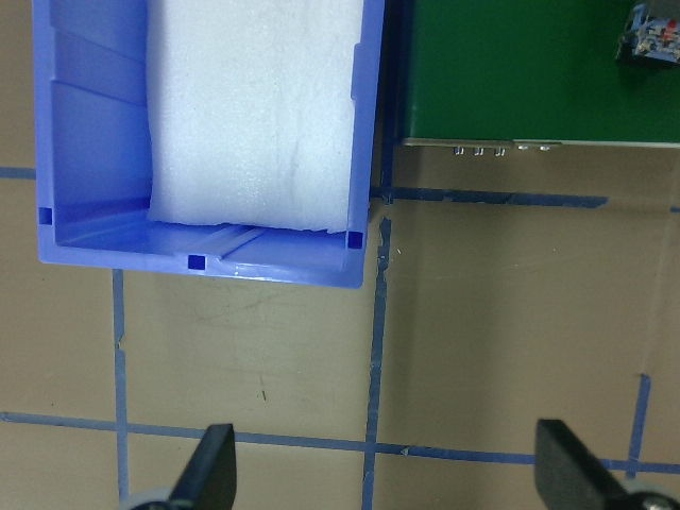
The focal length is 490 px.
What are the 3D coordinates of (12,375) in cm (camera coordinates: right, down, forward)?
(-31.6, 11.5, 46.4)

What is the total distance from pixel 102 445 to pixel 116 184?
0.26 m

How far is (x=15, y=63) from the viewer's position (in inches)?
16.14

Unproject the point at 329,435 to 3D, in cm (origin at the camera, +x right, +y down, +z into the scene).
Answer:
(-1.4, 16.8, 45.6)

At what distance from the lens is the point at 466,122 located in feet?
1.13

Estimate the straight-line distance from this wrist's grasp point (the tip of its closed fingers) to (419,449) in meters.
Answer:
0.32

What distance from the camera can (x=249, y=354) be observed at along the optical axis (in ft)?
1.46

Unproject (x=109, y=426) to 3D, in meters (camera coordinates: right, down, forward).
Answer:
(-0.224, 0.165, 0.468)

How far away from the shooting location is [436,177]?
406mm

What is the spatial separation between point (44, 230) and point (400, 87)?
0.875 feet

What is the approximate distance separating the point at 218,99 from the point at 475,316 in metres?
0.28

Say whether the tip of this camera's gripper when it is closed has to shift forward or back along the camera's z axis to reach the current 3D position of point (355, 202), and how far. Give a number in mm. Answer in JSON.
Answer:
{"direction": "forward", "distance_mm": 145}

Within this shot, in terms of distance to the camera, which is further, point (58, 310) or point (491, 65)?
point (58, 310)

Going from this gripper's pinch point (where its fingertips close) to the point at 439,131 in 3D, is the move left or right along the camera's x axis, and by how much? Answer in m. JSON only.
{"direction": "right", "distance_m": 0.055}

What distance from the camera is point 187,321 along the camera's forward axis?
44.3cm

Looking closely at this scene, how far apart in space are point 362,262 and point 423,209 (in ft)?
0.41

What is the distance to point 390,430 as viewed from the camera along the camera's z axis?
1.483 ft

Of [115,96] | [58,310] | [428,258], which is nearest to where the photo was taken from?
[115,96]

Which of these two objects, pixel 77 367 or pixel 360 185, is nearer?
pixel 360 185

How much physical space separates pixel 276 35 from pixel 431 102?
13.7 cm

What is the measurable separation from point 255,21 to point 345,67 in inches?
3.10

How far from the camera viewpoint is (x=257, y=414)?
457 mm

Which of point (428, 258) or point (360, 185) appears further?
point (428, 258)

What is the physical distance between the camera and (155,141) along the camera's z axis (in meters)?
0.40

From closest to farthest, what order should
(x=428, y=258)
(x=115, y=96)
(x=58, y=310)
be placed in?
(x=115, y=96), (x=428, y=258), (x=58, y=310)

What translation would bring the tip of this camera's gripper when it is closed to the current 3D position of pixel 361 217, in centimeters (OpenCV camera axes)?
(-0.1, -8.1, 14.5)

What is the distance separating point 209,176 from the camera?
16.00 inches
